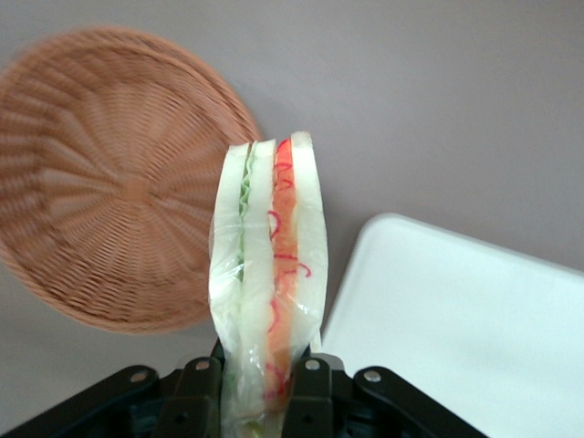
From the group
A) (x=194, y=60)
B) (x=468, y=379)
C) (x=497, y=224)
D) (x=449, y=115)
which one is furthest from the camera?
(x=468, y=379)

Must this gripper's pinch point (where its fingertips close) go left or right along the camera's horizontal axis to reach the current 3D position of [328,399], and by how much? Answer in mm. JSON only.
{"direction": "right", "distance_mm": 21}

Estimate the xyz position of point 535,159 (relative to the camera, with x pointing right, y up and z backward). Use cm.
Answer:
(25.5, 6.9, -37.3)

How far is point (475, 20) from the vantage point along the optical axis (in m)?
0.346

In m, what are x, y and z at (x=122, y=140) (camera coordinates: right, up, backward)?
(-0.178, 0.087, -0.365)

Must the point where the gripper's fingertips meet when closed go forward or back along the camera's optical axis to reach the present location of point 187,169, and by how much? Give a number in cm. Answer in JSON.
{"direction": "forward", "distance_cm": 20.6}

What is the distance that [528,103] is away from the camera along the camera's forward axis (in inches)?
14.22

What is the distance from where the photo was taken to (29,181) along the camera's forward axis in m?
0.371

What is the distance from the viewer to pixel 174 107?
0.356 m

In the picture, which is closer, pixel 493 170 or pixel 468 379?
pixel 493 170

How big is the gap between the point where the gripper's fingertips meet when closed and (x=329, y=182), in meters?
0.246

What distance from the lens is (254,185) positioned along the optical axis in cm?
16.3

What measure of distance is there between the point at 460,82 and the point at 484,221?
0.492ft

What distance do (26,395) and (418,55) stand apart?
24.28 inches

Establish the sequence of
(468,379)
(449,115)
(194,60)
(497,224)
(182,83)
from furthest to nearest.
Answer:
(468,379), (497,224), (449,115), (182,83), (194,60)

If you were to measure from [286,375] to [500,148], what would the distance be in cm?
35.9

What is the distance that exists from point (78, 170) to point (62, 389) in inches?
11.26

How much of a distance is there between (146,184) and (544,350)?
0.495 meters

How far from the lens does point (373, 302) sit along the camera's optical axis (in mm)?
410

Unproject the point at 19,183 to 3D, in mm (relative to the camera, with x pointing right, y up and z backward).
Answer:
(-285, 41, -364)

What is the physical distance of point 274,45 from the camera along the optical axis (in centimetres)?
35.5

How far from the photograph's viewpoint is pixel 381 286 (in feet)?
1.331

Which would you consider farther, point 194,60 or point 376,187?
point 376,187

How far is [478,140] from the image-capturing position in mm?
370

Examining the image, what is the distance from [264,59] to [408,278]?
0.930 ft

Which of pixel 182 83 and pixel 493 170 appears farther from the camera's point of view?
pixel 493 170

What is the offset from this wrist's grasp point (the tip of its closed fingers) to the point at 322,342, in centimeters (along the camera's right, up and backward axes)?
(4.6, -9.0, -26.0)
